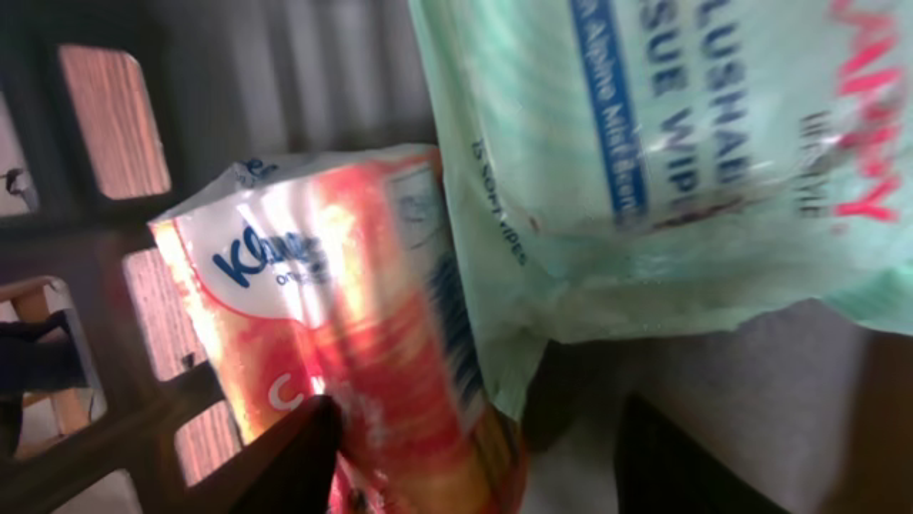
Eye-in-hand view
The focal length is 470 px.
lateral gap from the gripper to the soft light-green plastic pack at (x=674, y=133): 0.03 meters to the right
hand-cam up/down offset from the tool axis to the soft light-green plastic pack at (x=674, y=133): 0.06 meters up
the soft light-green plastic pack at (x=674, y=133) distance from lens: 0.06 meters
